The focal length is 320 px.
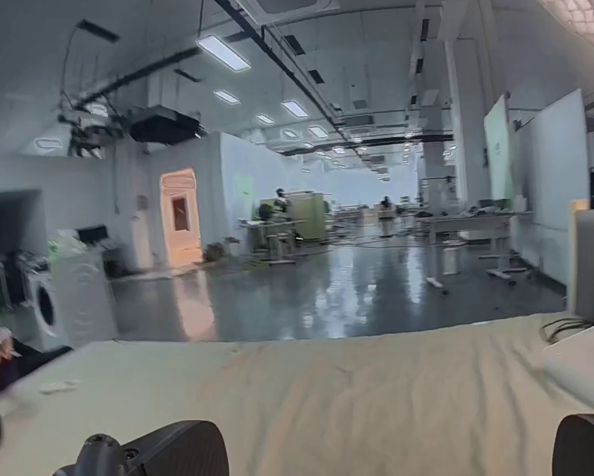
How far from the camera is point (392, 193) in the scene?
699.4cm

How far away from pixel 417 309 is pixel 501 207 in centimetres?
162.1

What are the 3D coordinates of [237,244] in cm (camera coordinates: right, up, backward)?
(-132.8, -12.1, -715.6)

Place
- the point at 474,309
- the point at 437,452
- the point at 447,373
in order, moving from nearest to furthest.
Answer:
1. the point at 437,452
2. the point at 447,373
3. the point at 474,309

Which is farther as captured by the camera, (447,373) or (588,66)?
(588,66)

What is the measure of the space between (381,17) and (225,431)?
23.823ft

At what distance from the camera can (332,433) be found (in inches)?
20.80

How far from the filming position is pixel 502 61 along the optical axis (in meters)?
5.022

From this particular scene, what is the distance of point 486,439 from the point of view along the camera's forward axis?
403 millimetres

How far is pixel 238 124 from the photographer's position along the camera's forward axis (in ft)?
26.386

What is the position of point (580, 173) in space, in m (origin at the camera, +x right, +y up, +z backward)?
(2.244, 0.621, -1.901)

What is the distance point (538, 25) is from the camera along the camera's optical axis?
4664 mm

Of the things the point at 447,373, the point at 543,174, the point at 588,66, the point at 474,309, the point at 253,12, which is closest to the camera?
the point at 447,373

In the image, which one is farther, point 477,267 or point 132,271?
point 132,271

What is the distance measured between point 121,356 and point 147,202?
7699mm

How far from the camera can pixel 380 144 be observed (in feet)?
23.401

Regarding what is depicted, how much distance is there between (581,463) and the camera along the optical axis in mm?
48

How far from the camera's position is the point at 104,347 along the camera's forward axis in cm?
120.4

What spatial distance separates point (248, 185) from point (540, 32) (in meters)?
7.601

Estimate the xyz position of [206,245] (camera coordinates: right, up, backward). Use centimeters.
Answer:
(-212.1, -13.9, -752.7)

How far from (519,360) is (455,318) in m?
1.744

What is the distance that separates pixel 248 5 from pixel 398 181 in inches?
198.25

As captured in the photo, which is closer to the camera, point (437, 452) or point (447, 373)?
point (437, 452)
